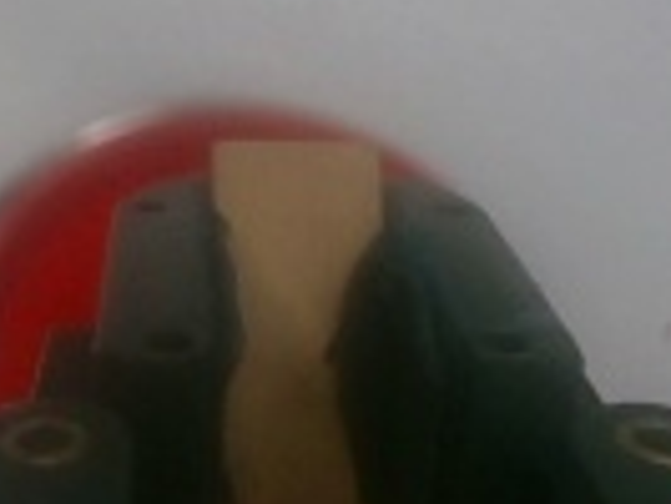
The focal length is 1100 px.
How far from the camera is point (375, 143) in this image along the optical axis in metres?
0.161

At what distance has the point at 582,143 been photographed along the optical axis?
169mm

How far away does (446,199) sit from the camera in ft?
0.343

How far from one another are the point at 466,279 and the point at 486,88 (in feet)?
0.275

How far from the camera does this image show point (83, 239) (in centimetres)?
13.0

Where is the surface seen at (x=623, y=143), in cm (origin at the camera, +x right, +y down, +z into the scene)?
(4.2, -1.6, 17.1)

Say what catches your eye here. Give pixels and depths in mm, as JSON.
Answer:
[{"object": "tan wooden stamp", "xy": [295, 320], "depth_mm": 99}]

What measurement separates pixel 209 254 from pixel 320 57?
77mm

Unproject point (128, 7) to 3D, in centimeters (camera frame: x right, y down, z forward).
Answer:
(-3.1, -3.6, 15.9)

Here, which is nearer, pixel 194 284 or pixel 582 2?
pixel 194 284

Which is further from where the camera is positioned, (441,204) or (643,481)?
(441,204)

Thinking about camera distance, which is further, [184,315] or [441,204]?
[441,204]

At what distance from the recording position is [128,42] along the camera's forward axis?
157 millimetres

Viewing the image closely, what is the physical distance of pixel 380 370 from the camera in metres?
0.095

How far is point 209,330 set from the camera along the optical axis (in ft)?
0.267

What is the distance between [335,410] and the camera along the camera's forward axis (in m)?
0.098

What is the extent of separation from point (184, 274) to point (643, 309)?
0.092 meters

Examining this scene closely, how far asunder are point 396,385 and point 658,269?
0.085 m
